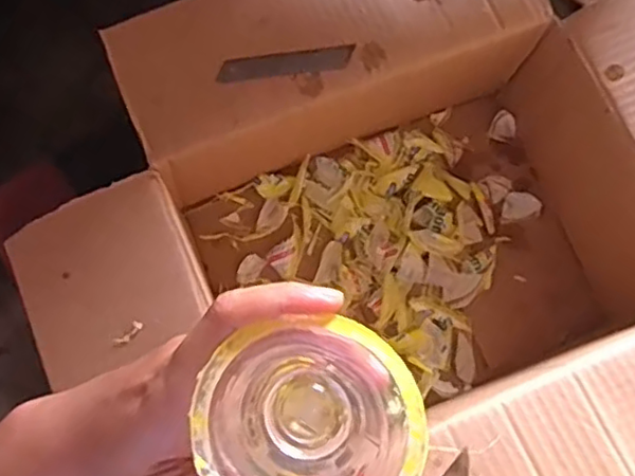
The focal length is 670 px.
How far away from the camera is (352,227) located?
0.585 metres

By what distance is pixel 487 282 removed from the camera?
1.929ft

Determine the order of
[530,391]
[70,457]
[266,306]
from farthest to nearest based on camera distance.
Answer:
[530,391] > [70,457] > [266,306]

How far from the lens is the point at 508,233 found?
1.996 feet

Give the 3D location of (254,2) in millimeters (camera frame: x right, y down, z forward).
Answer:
(-47, -175, 485)

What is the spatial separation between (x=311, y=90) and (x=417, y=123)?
0.164 meters

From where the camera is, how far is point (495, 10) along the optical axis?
514 mm

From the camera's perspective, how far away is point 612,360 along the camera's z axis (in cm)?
46.1

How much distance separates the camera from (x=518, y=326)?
593mm

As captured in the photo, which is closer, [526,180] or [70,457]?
[70,457]

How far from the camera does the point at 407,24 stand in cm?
50.6

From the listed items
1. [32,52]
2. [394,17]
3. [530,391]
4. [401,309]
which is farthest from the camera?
[32,52]

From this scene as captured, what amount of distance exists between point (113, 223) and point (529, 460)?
0.315 meters

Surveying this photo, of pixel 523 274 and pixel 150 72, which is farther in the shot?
pixel 523 274

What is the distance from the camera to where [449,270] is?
59.4 cm

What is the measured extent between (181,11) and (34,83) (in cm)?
95.0

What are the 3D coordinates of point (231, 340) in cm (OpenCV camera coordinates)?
(-2.9, 3.3, 21.9)

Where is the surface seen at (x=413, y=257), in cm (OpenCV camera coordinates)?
(8.2, 1.6, 58.6)

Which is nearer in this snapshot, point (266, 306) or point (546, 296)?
point (266, 306)

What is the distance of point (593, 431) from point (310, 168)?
0.984 ft

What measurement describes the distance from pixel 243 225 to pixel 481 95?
0.249 meters

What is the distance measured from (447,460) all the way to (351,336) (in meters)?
0.250

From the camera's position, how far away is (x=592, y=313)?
0.600 meters
